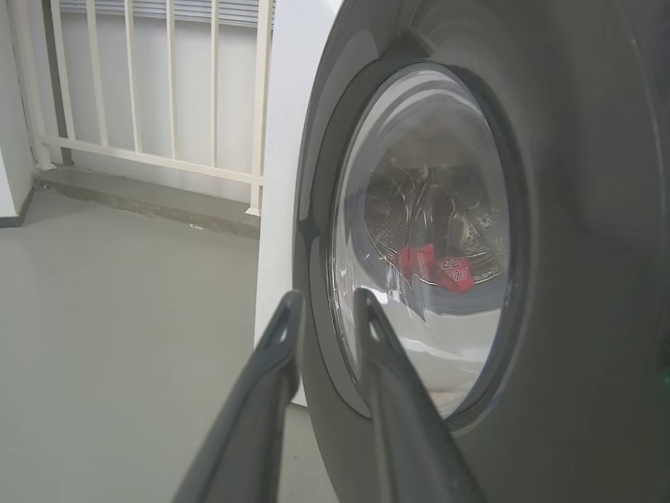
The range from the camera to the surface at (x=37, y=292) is 0.92 m.
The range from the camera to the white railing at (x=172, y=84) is 1.24 m.
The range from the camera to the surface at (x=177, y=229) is 1.41 m.
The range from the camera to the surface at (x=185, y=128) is 1.32 m.
